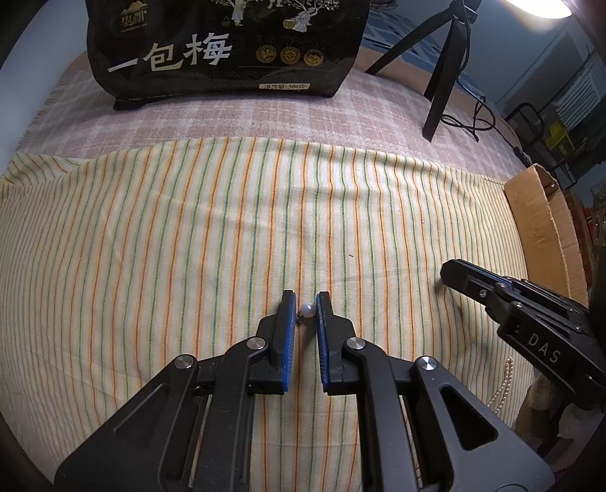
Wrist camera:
Between the spot at x=139, y=325 and the spot at x=316, y=308, how far is it (millimeters)? about 100 millimeters
Next, the distance between the spot at x=326, y=373 and the spot at x=140, y=290. (in millimeters) about 109 millimeters
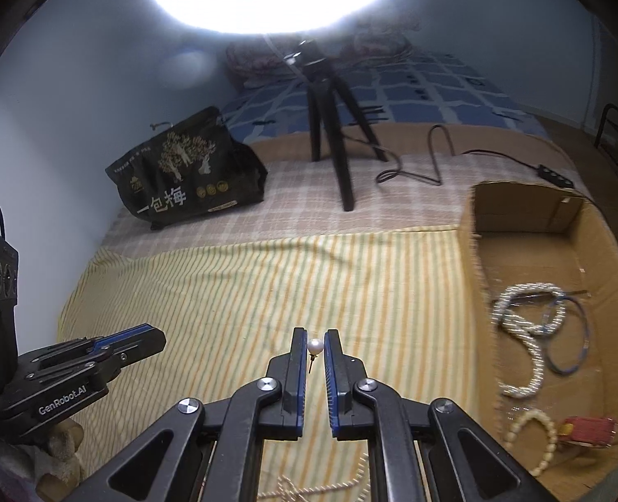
Between the spot at x=461, y=100 and the spot at x=392, y=361, how far is it (millimeters)? about 641 millimeters
Next, the distance between the spot at x=158, y=361 and the spot at x=115, y=258. (in millimeters) about 263 millimeters
